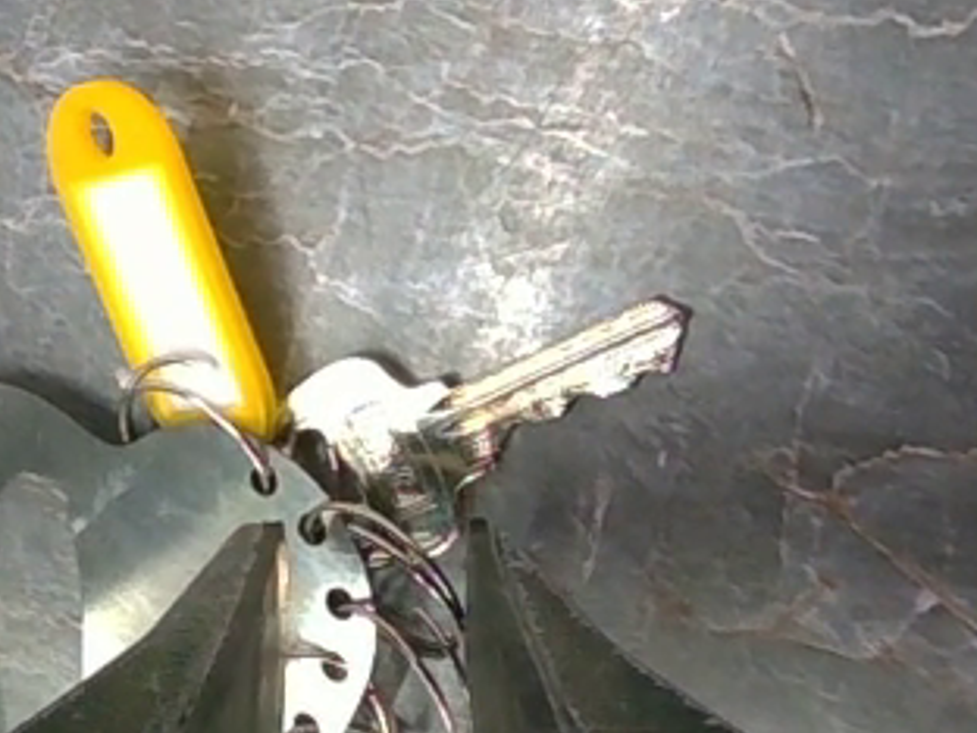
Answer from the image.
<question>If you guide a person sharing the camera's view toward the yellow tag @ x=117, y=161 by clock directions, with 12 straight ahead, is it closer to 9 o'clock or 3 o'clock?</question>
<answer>9 o'clock</answer>
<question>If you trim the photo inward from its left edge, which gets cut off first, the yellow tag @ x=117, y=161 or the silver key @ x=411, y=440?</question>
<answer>the yellow tag</answer>
